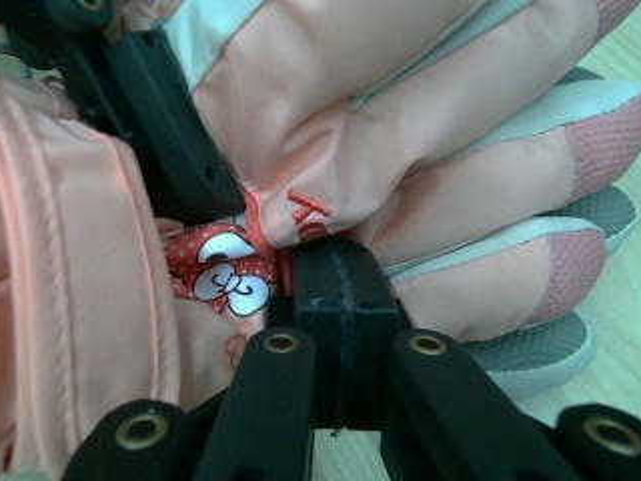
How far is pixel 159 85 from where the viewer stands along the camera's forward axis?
7.5cm

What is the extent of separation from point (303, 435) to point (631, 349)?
4.72 inches

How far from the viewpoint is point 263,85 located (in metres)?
0.084

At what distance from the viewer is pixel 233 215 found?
9.3cm

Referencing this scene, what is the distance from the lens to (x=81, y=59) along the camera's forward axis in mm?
74

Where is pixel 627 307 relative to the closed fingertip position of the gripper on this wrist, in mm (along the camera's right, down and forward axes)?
(91, 11, 22)

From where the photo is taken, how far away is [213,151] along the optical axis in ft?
0.275

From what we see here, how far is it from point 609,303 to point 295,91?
4.47 inches

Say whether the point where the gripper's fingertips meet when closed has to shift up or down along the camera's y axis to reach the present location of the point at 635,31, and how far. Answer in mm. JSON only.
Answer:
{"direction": "up", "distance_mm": 90}

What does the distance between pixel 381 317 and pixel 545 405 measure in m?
0.068

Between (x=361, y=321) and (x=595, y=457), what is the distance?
3.4 centimetres

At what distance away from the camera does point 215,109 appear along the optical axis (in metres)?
0.085

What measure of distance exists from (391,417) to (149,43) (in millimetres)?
79

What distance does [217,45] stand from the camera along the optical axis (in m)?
0.081

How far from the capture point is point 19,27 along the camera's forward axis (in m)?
0.069

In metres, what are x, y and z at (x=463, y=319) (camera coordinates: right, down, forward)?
(0.031, 0.017, 0.097)

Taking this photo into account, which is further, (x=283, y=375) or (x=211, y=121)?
(x=211, y=121)

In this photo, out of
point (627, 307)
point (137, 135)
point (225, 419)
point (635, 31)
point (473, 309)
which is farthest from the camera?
point (635, 31)

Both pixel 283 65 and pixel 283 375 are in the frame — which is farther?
pixel 283 65

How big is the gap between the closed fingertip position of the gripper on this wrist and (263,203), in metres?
0.027

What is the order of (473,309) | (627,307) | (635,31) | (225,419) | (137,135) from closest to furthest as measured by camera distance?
(225,419), (137,135), (473,309), (627,307), (635,31)

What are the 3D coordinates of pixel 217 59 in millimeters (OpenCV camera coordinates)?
(-20, -35, 82)

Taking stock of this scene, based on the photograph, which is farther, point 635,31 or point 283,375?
point 635,31

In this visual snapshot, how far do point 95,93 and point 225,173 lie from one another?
0.028 m

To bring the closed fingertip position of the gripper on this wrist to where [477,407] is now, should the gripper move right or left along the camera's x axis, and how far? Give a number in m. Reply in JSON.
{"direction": "right", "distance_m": 0.020}

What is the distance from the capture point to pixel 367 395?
0.253 ft

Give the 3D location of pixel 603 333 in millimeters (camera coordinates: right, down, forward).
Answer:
(81, 27, 131)
